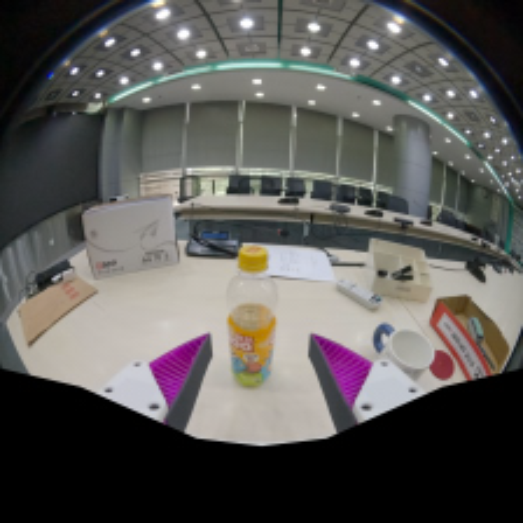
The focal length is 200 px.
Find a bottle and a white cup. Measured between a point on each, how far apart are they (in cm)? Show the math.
Bottle: at (250, 295), depth ≈ 20.4 cm
White cup: at (409, 351), depth ≈ 26.2 cm
Gap in the image plane ≈ 30.3 cm
Depth gap = 26.2 − 20.4 = 5.8 cm
Total distance = √(gap in the image plane² + depth gap²) = √(30.3² + 5.8²) = 30.9 cm
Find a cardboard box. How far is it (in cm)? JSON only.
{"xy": [129, 234], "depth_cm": 51.8}
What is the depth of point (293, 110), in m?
4.266
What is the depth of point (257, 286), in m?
0.207
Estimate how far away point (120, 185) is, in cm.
354.3
